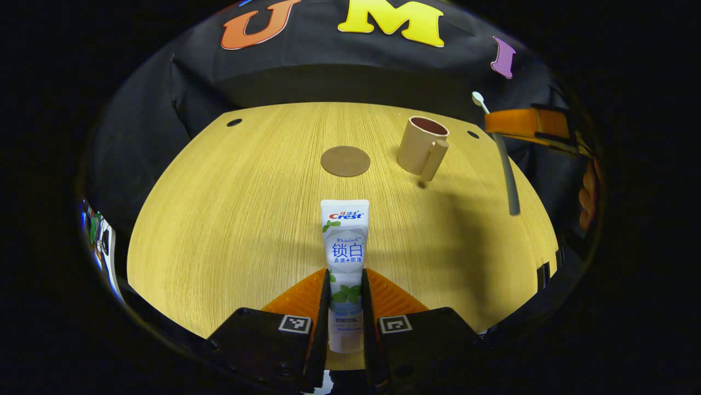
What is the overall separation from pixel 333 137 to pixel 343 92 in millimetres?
285

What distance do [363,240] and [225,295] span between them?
0.20 meters

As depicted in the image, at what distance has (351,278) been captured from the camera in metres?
0.12

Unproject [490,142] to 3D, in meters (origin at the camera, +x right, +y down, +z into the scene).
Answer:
(0.569, -0.272, 0.493)

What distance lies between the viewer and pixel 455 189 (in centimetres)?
29.6

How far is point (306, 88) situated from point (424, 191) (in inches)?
20.41

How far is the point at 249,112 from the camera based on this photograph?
45.6 cm

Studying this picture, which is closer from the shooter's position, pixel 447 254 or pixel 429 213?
pixel 447 254

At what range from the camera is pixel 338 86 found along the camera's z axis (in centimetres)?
46.2

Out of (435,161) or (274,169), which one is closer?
(435,161)

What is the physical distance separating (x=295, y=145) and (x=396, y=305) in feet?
1.17

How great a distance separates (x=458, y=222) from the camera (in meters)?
0.25

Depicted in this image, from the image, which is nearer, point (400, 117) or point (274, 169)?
point (274, 169)

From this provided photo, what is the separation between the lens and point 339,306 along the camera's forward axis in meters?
0.11

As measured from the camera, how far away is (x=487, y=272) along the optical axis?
0.19 metres

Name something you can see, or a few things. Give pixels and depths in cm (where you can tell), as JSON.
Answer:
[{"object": "beige cup", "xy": [419, 145], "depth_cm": 26.4}, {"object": "white toothpaste tube", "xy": [345, 241], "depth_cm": 12.5}, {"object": "wooden desktop", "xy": [230, 208], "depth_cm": 23.0}, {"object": "toothbrush", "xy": [501, 151]}, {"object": "round brown coaster", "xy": [345, 161], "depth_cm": 31.4}]

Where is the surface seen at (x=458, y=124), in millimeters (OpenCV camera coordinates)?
(424, -344, 525)

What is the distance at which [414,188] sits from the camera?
287 mm
